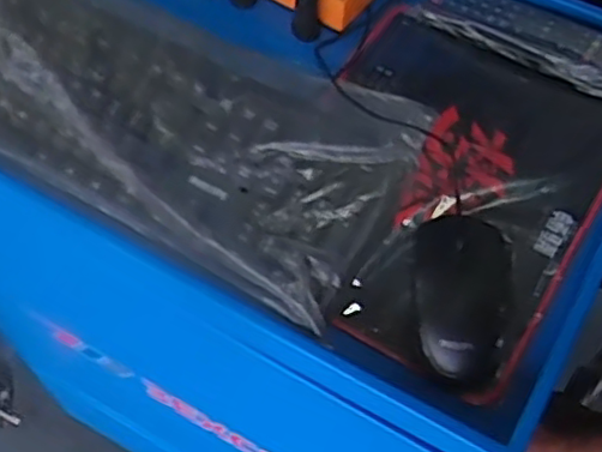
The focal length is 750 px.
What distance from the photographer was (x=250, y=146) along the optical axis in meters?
0.526

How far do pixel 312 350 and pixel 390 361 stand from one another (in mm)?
53

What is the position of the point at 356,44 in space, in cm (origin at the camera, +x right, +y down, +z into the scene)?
(4.2, -13.7, 56.7)

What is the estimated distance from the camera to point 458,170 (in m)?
0.524

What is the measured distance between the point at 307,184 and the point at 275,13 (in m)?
0.166

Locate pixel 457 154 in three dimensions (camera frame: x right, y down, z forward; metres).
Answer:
(0.111, -0.051, 0.528)

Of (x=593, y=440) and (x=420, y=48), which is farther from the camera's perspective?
(x=593, y=440)

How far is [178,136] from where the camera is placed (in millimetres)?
538

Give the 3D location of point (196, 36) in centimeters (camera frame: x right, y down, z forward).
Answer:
(-7.9, -14.2, 56.6)

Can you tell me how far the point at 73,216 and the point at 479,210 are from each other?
27.7 centimetres

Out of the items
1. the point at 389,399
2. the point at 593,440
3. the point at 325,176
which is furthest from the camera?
the point at 593,440

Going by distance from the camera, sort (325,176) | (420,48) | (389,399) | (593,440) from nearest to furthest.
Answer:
(389,399)
(325,176)
(420,48)
(593,440)

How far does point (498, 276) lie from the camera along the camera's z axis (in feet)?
1.626

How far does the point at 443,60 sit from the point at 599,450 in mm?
346

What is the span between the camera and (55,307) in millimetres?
747

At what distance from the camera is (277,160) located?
0.517 m

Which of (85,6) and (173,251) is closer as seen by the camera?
(173,251)

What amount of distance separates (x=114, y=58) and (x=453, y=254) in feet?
0.941

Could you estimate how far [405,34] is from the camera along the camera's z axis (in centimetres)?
57.3

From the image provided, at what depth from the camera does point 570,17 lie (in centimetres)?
55.8

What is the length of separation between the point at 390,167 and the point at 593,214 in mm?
137

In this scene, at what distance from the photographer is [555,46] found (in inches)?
21.30

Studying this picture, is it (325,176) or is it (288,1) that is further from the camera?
(288,1)
